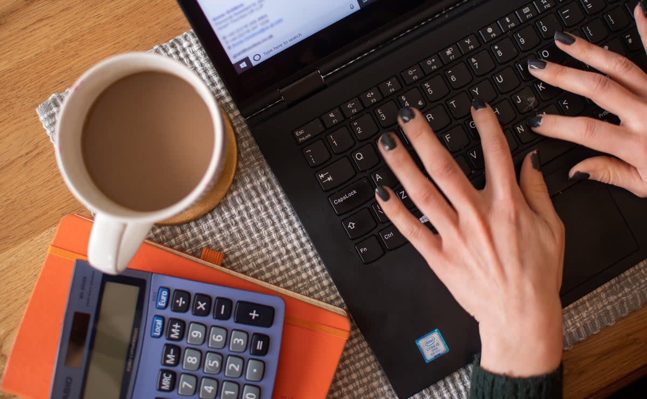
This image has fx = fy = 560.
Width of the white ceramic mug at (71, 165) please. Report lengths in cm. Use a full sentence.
A grasp on the white ceramic mug at (71, 165) requires a jaw opening of about 9.2cm.

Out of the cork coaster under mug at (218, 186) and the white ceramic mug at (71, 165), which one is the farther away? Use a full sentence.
Of the cork coaster under mug at (218, 186) and the white ceramic mug at (71, 165), the one with the larger depth is the cork coaster under mug.

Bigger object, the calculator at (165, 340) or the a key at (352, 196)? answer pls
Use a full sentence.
Physically, out of the a key at (352, 196) and the calculator at (165, 340), the larger is the calculator.

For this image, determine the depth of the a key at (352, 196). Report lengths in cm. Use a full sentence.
In this image, the depth of the a key at (352, 196) is roughly 37.7cm.

